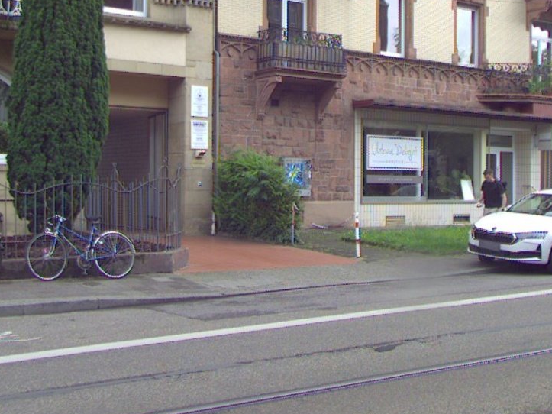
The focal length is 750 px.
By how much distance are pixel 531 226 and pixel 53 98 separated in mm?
8781

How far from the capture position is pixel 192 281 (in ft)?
36.5

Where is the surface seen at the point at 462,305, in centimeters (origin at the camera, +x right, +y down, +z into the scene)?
(227, 116, 949)

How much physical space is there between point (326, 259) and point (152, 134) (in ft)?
26.6

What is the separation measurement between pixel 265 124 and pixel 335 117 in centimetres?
249

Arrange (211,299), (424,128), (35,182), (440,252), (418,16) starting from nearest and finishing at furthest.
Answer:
(211,299) < (35,182) < (440,252) < (418,16) < (424,128)

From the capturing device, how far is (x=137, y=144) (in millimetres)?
22070

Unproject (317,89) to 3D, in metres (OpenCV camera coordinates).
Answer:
(1.16, -3.19, 21.28)

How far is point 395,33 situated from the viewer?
2399cm

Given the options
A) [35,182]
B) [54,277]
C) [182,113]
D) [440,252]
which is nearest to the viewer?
[54,277]

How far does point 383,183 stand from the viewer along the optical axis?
28.1 m

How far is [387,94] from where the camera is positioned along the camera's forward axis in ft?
76.6

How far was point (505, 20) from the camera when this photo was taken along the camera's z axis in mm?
26555

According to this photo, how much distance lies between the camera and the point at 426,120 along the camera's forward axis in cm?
2450

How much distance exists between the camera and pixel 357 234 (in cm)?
1789

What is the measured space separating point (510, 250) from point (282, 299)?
6.04 m

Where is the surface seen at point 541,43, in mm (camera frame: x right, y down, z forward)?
(9846, -5893, 28616)

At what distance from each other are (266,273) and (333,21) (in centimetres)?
1175

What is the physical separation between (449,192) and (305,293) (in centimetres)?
1625

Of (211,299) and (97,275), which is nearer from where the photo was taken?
(211,299)

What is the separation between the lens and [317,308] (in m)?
9.04

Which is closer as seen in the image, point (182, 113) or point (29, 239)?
point (29, 239)

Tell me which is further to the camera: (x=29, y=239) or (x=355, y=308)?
(x=29, y=239)
